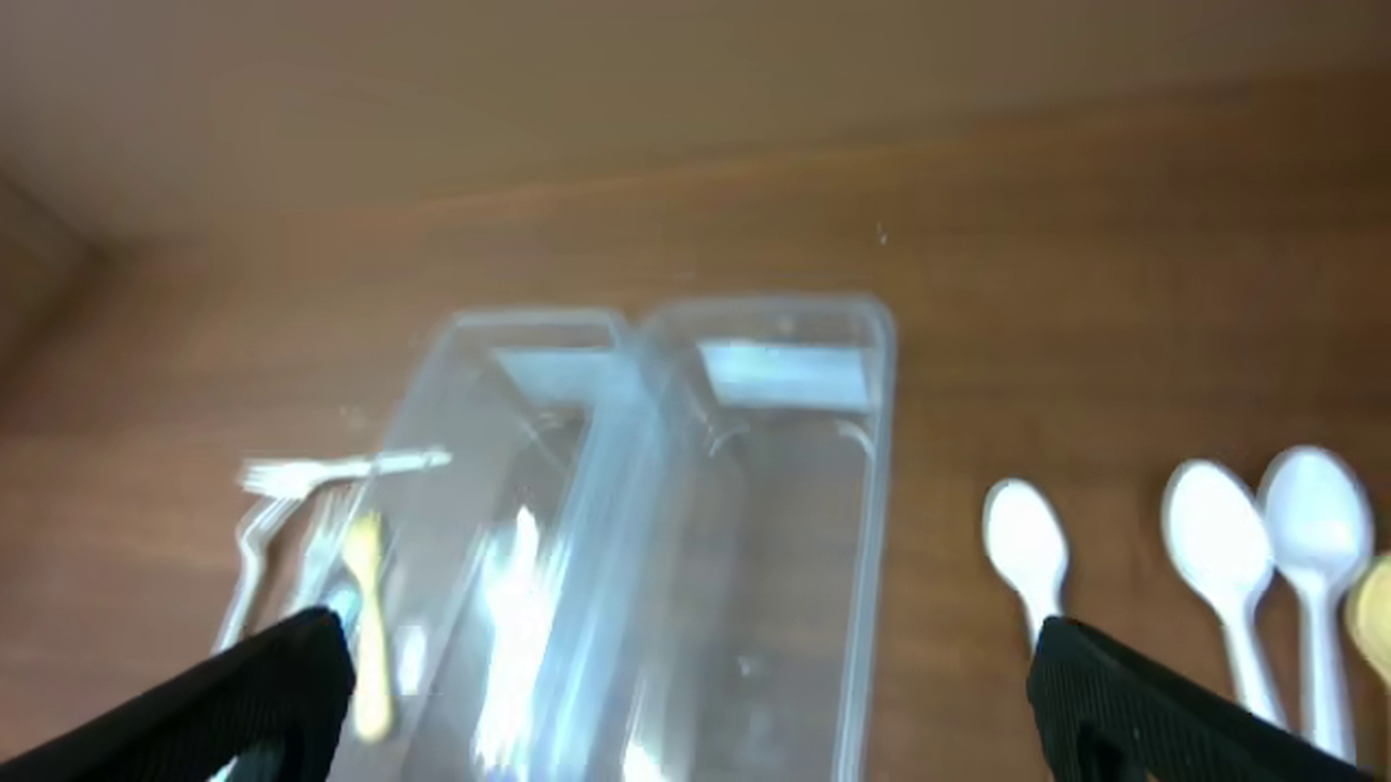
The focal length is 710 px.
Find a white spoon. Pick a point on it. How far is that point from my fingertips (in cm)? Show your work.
Where the fingertips would meet: at (687, 647), depth ≈ 9.5 cm
White spoon: at (1026, 546), depth ≈ 34.2 cm
Ahead = object depth − fingertip depth = 34.2 − 9.5 = 24.7 cm
Right of the fingertips ≈ 16.5 cm
Down from the fingertips ≈ 4.2 cm
Total distance = √(ahead² + right² + down²) = √(24.7² + 16.5² + 4.2²) = 30.0 cm
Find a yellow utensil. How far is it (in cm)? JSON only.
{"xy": [374, 715], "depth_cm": 40.6}
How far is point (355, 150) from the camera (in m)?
0.654
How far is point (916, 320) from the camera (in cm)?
43.5
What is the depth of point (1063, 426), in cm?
37.1
